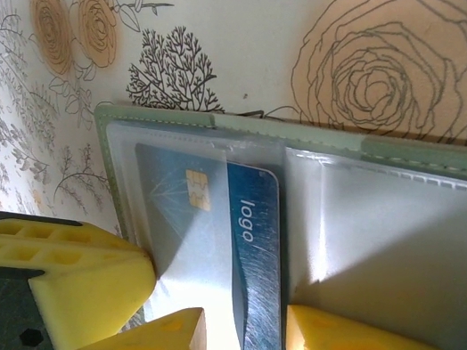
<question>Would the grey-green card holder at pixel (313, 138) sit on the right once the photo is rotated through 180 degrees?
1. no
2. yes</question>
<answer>1. no</answer>
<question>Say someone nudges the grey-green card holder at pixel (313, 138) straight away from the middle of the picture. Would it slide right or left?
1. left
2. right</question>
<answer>2. right</answer>
